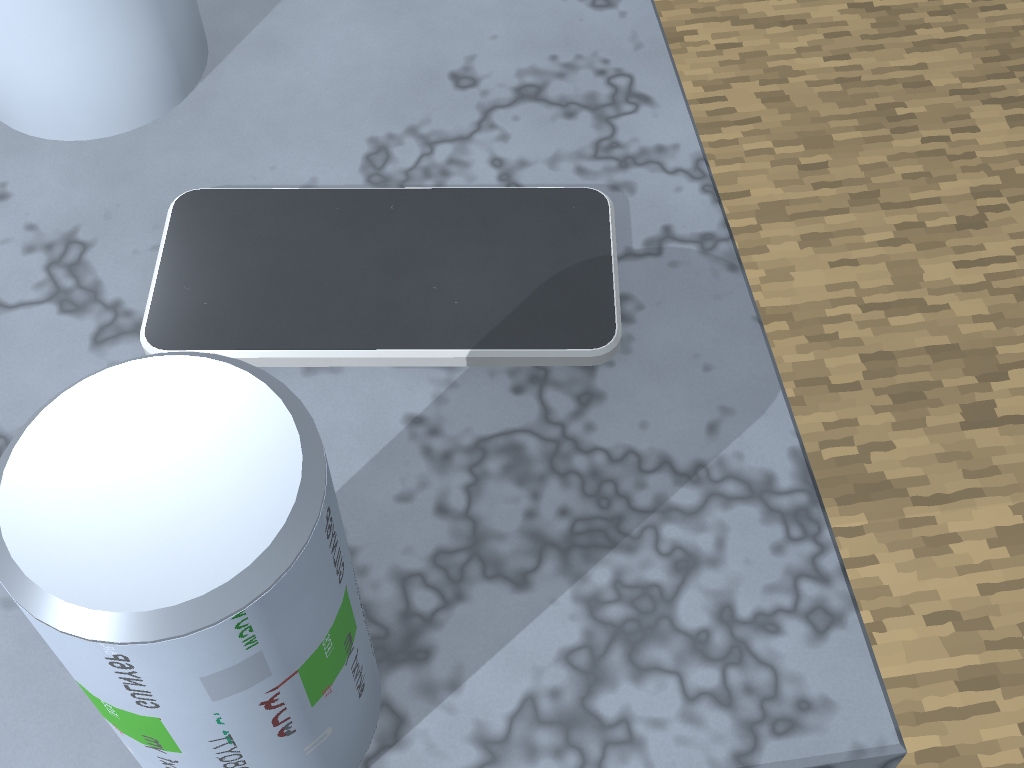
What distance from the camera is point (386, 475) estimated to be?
0.378 metres

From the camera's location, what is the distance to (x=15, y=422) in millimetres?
391

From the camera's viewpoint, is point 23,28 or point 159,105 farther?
point 159,105

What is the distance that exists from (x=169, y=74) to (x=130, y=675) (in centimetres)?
29.7

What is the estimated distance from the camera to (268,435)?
241 millimetres

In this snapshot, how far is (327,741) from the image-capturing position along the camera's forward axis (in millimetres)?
292

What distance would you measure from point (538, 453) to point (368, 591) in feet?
0.226

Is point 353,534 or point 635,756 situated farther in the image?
point 353,534

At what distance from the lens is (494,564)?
0.360 metres

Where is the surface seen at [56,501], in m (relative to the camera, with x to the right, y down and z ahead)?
(-0.087, 0.022, 0.232)

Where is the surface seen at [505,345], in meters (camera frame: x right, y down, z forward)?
(-0.002, -0.013, 0.397)

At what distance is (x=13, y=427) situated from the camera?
39.0 centimetres

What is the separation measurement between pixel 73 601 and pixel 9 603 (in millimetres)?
151

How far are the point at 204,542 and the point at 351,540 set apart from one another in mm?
139

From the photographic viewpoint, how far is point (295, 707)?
10.52 inches

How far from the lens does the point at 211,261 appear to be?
41.9 cm
